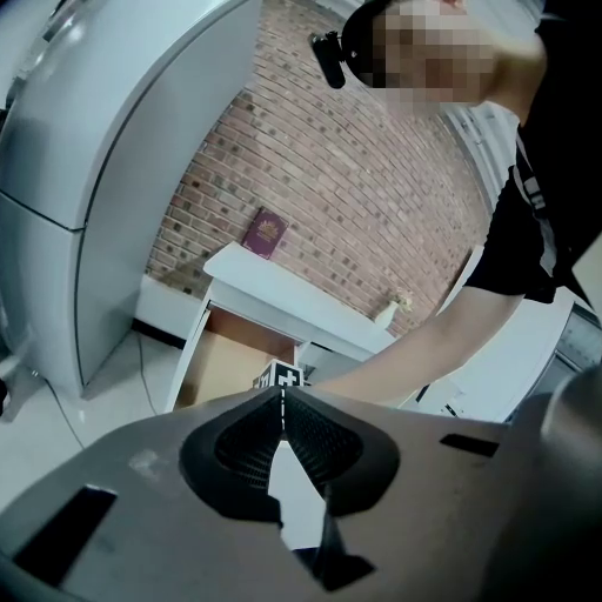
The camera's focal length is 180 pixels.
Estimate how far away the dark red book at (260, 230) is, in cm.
86.3
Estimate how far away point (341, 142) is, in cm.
71.4
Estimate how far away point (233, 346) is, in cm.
53.7
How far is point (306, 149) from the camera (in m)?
0.715
